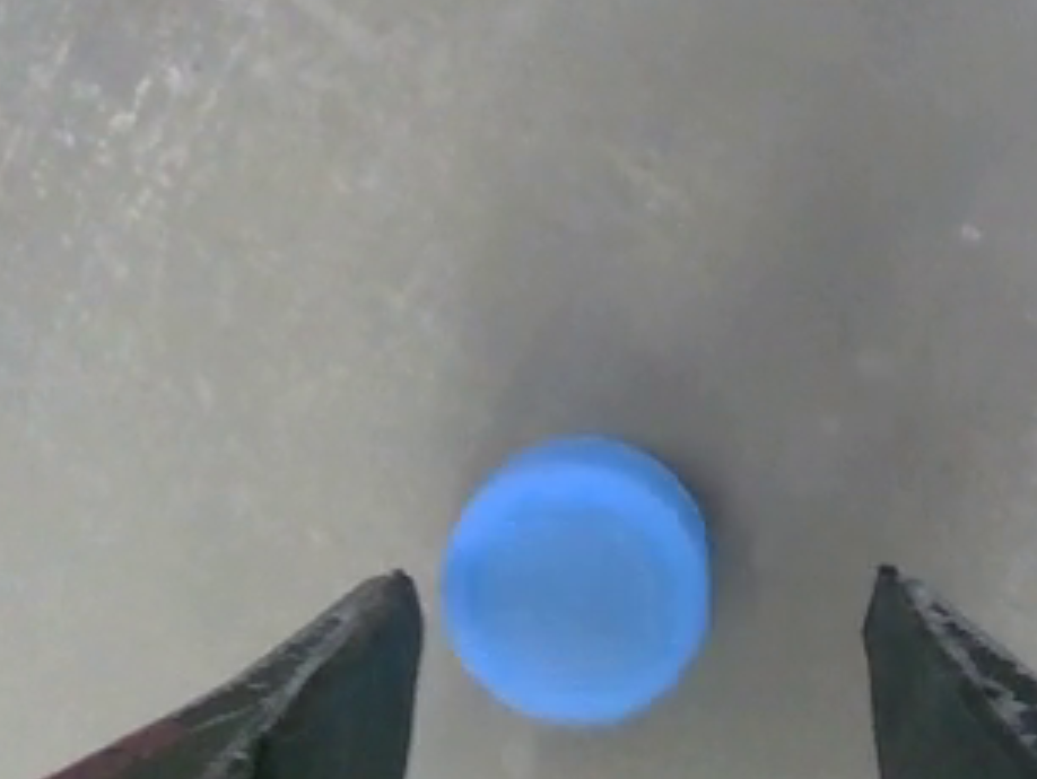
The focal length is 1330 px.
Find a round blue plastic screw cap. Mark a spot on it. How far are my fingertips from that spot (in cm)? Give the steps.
Where the fingertips would meet: pixel (644, 604), depth: about 14.9 cm
Round blue plastic screw cap: pixel (577, 563), depth: about 15.9 cm
Ahead = object depth - fingertip depth = 15.9 - 14.9 = 1.0 cm
Right of the fingertips: about -0.8 cm
Down from the fingertips: about -0.4 cm
Total distance = sqrt(ahead^2 + right^2 + down^2) = sqrt(1.0^2 + (-0.8)^2 + (-0.4)^2) = 1.3 cm
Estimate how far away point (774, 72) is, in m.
0.153
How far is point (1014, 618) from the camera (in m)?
0.165
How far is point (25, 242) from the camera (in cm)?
16.3
